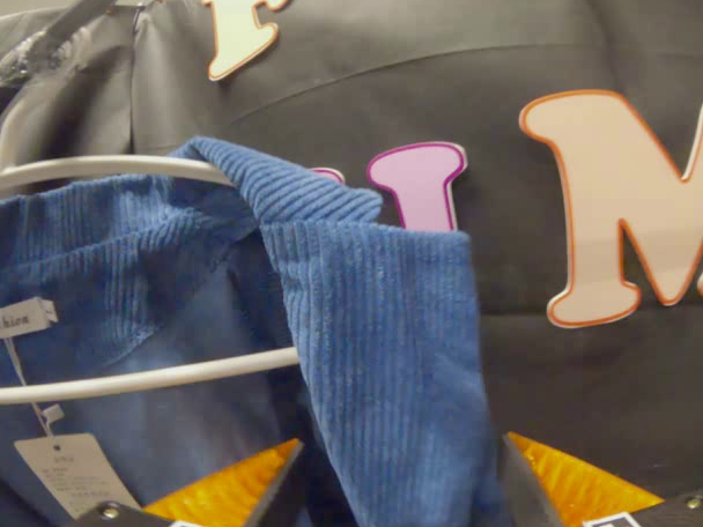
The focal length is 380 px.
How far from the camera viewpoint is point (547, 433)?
41.4 centimetres

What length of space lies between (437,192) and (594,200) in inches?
7.29

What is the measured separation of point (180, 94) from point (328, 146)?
14.06 inches

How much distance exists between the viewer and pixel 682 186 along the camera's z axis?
28.5 cm

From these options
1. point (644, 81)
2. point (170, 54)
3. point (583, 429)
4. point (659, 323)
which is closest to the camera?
point (644, 81)

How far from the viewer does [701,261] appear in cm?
29.5

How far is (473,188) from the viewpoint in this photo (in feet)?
1.343

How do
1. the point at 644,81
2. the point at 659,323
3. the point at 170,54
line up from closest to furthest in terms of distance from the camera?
the point at 644,81, the point at 659,323, the point at 170,54

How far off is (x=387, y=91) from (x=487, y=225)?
0.767 ft

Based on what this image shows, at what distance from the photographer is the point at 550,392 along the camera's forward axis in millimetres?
410

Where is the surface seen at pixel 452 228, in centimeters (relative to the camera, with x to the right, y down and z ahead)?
(12.0, -4.9, 42.9)

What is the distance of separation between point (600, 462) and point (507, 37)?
678 mm

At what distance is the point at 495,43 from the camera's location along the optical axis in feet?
1.163

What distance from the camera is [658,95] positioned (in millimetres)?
275

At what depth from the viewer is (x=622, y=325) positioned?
14.10 inches

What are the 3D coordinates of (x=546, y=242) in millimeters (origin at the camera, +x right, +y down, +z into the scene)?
(222, -31, 383)

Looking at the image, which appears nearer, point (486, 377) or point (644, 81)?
point (644, 81)

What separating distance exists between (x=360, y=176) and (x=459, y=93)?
17.6 centimetres

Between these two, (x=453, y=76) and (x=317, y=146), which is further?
(x=317, y=146)

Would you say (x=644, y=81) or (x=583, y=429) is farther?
(x=583, y=429)

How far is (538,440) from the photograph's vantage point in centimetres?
42.1

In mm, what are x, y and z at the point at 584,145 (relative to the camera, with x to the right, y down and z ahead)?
(248, -155, 329)

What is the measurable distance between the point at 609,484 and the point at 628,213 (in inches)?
14.56
